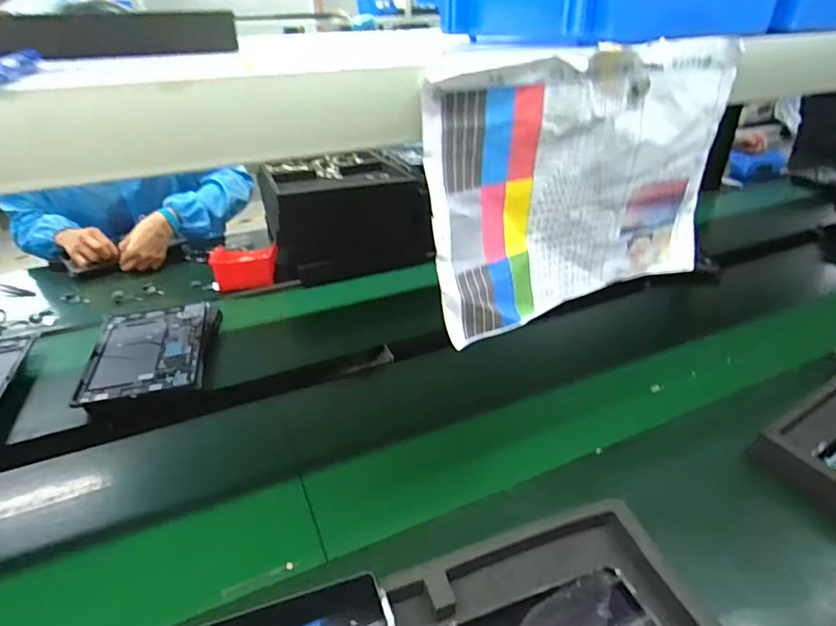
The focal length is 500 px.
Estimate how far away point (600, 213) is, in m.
0.397
